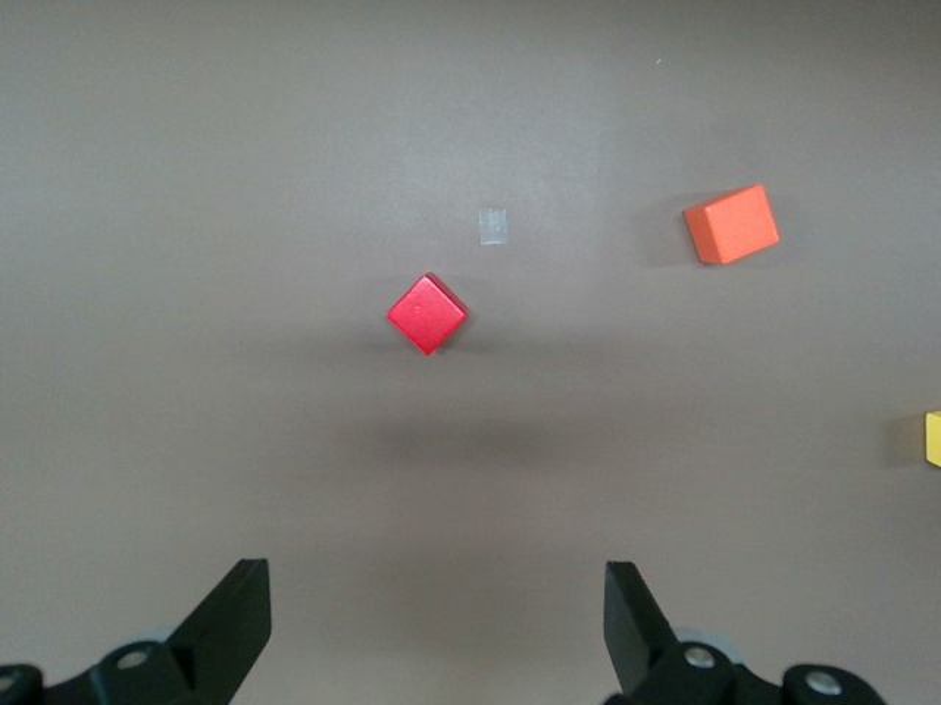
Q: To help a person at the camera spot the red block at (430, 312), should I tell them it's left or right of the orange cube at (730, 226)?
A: Left.
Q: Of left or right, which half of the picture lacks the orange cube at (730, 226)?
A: Left.
